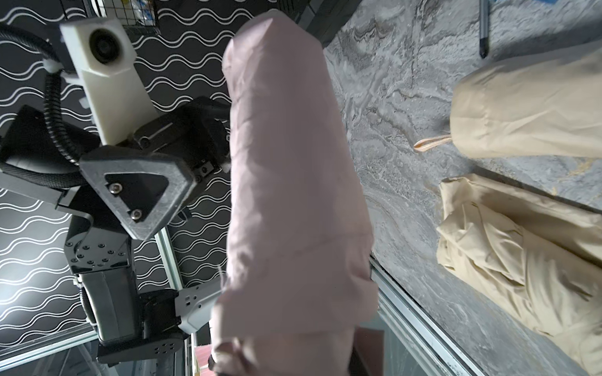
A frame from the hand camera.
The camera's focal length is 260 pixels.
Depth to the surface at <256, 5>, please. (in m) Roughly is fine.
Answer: 0.60
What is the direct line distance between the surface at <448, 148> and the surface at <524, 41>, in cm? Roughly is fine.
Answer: 11
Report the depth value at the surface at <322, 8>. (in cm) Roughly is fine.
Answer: 35
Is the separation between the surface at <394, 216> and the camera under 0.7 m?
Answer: Yes
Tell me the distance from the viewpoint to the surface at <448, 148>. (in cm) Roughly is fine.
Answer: 29
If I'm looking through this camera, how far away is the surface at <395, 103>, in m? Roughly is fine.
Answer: 0.34
